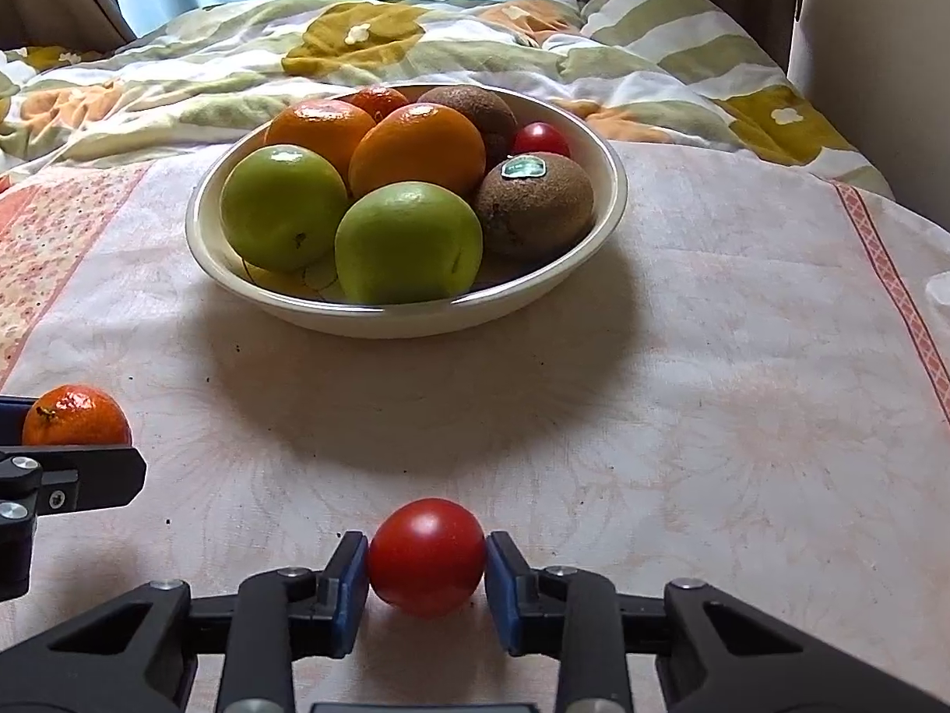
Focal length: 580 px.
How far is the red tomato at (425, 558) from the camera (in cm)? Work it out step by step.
Actual size ≈ 2.9 cm
Opposite edges: (411, 614), (442, 498)
Apparent size = √((442 − 411)² + (614 − 498)²) = 120 px
Distance from the camera = focal length × actual size / apparent size = 580 × 2.9 / 120 = 14.0 cm
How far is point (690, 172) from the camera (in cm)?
29.2
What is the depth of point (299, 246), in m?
0.226
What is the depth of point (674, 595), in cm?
8.5
